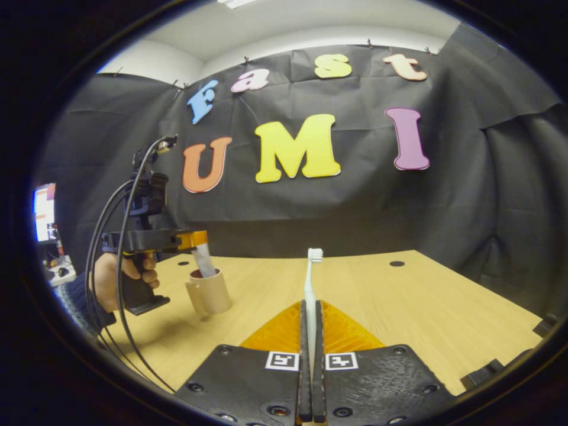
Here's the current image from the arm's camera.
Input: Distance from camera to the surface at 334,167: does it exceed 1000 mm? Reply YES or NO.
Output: NO.
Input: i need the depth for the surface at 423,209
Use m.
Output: Approx. 0.59 m.
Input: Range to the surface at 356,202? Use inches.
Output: Approx. 27 in.
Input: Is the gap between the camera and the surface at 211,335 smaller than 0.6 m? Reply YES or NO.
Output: YES.
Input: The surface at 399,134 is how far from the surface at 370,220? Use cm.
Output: Approx. 41 cm.
